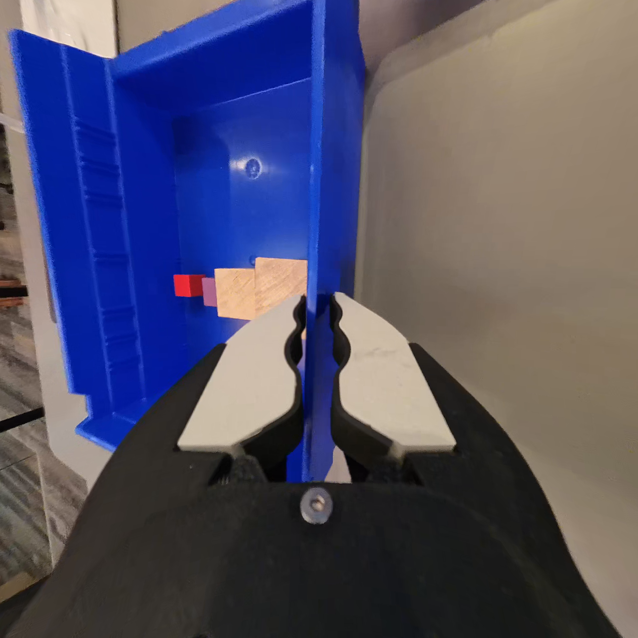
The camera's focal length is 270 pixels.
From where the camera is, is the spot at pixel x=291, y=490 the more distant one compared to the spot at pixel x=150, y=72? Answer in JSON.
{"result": false}
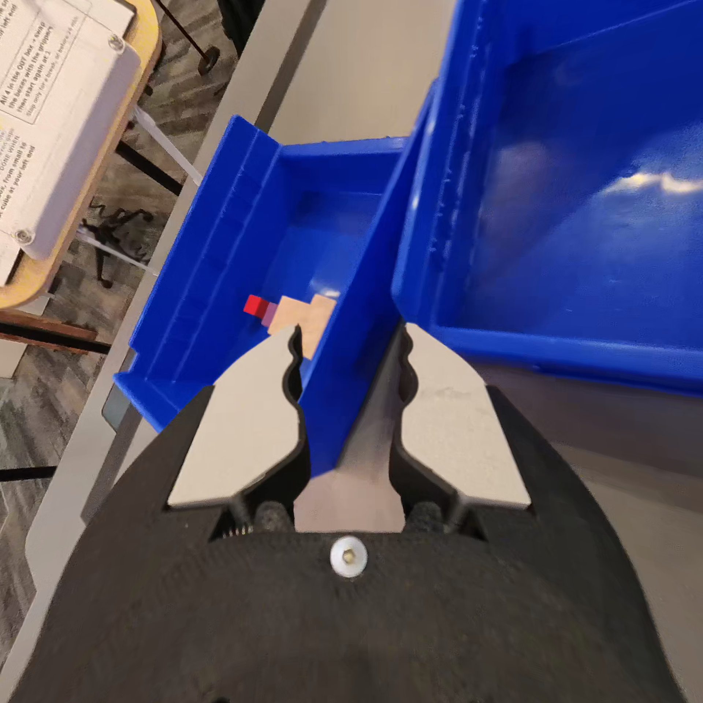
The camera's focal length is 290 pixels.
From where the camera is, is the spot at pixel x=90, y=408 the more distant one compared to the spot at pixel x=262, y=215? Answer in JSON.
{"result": true}
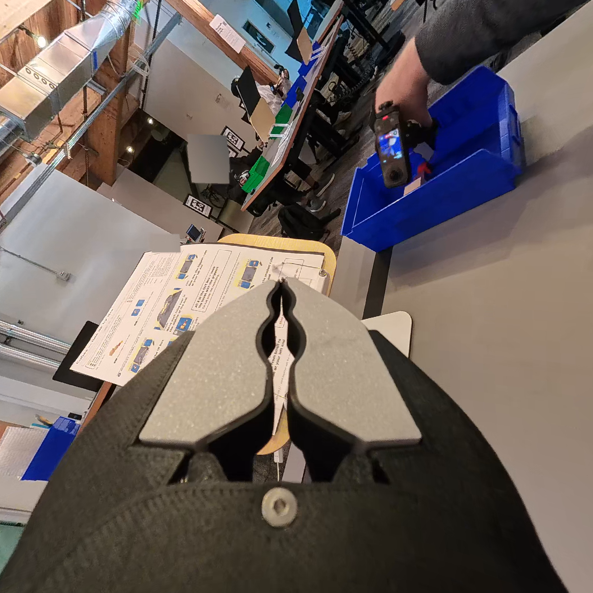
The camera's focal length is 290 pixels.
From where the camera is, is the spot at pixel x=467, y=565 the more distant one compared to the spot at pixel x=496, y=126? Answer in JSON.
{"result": false}
